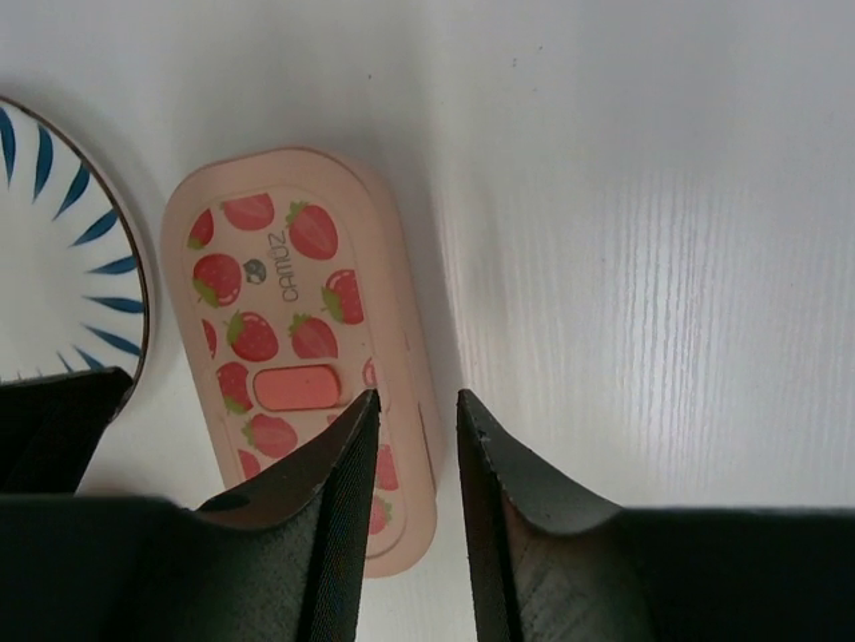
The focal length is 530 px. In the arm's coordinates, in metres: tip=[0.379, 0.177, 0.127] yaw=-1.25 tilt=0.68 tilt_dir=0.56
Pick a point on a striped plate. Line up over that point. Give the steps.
Striped plate: pixel (72, 281)
Where the gripper would land: (460, 319)
Gap right in the picture ≈ -0.210 m
Gap up in the picture ≈ 0.014 m
Picture right, in the arm's axes = (cos(yaw), sin(yaw)) = (cos(-1.25), sin(-1.25)) = (0.315, -0.949)
Picture up, in the arm's axes = (-sin(yaw), cos(yaw)) = (0.949, 0.315)
Move = gap right · picture right + gap up · picture up = -0.210 · (0.315, -0.949) + 0.014 · (0.949, 0.315) = (-0.053, 0.204) m
New position = tip + move = (0.379, 0.177) + (-0.053, 0.204) = (0.326, 0.381) m
Length of the move = √((-0.053)² + 0.204²) = 0.211 m
Lined up to begin with (within 0.02 m)? 0.211 ≥ 0.02, so no
